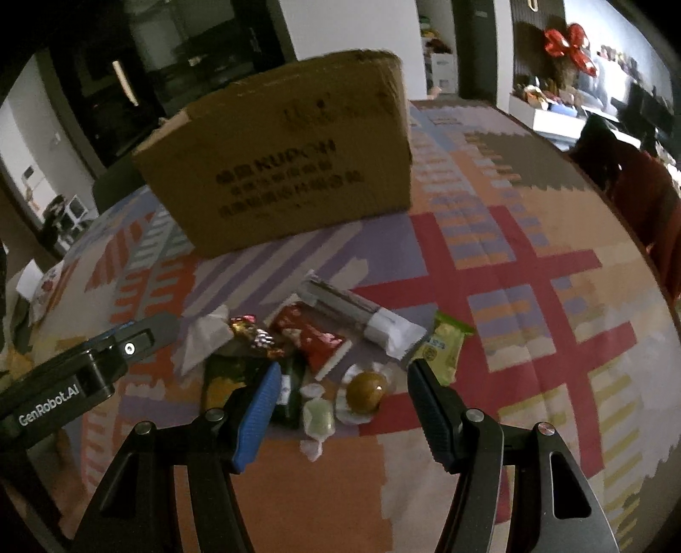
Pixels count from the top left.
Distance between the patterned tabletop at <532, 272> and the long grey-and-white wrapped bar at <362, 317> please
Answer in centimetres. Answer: 15 cm
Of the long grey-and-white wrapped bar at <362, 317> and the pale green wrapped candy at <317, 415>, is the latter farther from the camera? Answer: no
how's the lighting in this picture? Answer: a bit dim and muted
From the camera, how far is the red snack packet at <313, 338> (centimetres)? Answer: 17 cm
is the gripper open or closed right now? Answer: it's open, with a gap between the two jaws.
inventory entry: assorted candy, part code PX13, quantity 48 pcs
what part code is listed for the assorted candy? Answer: PX13
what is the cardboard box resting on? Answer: the cardboard box is on the table with the colorful patterned cover.
